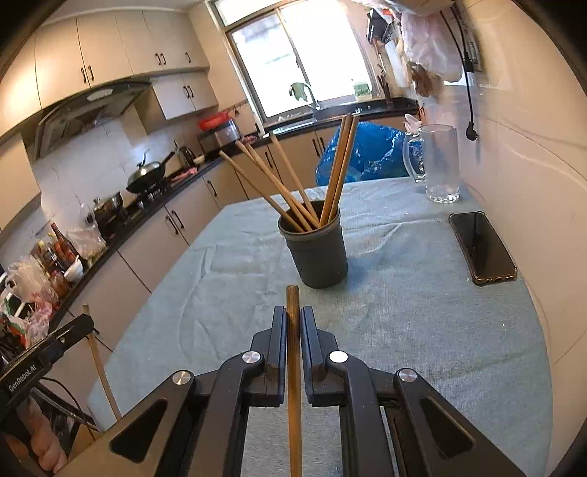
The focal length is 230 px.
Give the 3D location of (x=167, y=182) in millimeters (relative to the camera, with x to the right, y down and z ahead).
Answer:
(-887, -518, 1419)

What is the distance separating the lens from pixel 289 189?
167.7 centimetres

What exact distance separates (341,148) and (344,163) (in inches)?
0.81

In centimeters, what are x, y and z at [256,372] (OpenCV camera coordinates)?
(-1.2, 4.3, 7.4)

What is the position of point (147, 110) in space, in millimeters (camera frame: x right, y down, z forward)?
(-1131, -1142, 1256)

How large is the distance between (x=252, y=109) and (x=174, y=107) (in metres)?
0.741

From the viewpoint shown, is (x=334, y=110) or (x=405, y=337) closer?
(x=405, y=337)

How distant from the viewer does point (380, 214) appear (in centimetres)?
40.6

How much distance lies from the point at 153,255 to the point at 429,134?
1239 mm

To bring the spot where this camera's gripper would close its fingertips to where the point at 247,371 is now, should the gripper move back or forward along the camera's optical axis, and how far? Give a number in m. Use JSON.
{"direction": "back", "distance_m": 0.058}

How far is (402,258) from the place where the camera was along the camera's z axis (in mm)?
303

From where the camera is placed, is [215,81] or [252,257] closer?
[252,257]

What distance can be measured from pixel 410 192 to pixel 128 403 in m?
0.681

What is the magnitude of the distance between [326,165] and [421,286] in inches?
23.83

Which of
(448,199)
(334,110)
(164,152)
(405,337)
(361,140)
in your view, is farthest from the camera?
(164,152)

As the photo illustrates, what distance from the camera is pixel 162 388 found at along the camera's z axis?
5.7cm

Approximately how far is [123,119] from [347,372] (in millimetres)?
2069

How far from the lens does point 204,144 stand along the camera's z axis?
1570 millimetres

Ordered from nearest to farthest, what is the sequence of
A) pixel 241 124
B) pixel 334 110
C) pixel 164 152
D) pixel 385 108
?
pixel 385 108 < pixel 334 110 < pixel 164 152 < pixel 241 124

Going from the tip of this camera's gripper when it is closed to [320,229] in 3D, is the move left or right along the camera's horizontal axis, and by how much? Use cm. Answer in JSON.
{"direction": "right", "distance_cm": 3.4}

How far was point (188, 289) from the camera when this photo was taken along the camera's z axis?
0.420 m

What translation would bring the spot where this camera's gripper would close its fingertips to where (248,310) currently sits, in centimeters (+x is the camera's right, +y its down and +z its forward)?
(-6.2, 4.8, 19.7)

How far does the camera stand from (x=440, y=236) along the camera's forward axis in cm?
30.7

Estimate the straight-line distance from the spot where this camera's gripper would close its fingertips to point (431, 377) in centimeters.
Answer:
16.9

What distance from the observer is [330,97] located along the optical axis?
162.7cm

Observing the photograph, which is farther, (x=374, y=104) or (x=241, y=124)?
(x=241, y=124)

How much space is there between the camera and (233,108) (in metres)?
1.822
